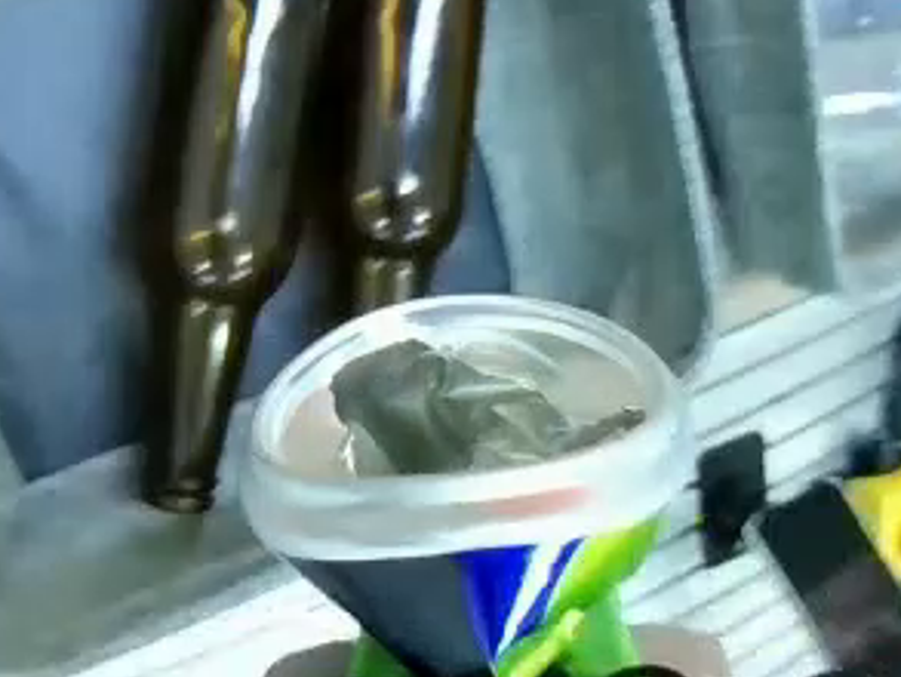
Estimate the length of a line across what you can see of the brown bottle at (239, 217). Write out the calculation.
Physical span ~ 4.3 cm
Edge pixels: (162, 209), (294, 223)
Span in the image = sqrt((294 - 162)**2 + (223 - 209)**2) = 133 px
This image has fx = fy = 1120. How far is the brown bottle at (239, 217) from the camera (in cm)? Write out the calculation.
Depth = focal length * physical span / span in the image = 1120 * 4.3 / 133 = 36.2 cm
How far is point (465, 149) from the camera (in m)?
0.378
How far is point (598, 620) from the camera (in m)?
0.112
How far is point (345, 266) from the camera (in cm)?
38.5
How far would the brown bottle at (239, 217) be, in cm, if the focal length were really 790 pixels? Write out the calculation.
Depth = focal length * physical span / span in the image = 790 * 4.3 / 133 = 25.5 cm
